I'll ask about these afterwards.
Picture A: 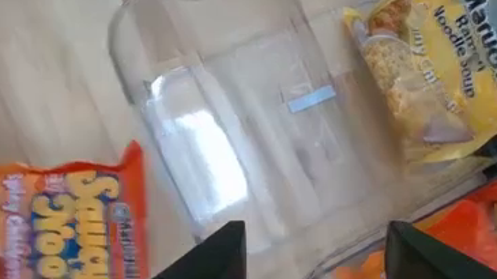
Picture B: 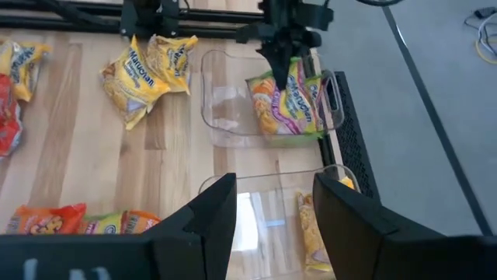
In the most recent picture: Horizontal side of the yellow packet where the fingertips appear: right
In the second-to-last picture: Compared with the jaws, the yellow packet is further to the right in the image.
